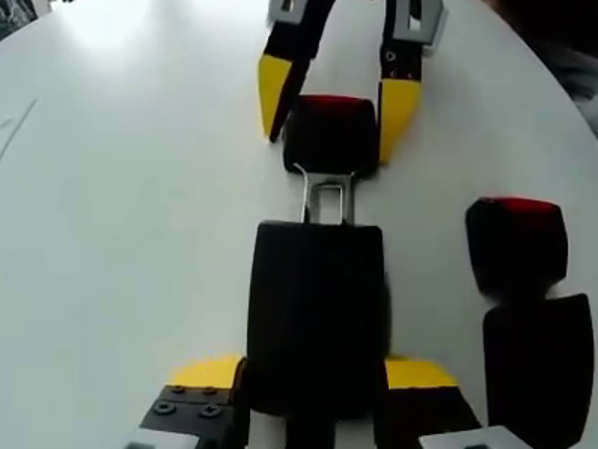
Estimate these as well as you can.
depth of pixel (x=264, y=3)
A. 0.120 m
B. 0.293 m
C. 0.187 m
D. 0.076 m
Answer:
B
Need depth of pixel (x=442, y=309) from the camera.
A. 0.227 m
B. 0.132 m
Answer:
B
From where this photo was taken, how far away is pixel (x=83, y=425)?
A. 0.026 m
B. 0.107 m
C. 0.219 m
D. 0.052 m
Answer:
B
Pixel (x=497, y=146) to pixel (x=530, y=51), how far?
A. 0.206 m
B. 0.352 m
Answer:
A
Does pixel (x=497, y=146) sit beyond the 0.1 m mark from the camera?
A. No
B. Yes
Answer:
B
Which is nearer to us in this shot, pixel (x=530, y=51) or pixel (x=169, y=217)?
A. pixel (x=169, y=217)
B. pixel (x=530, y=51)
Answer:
A
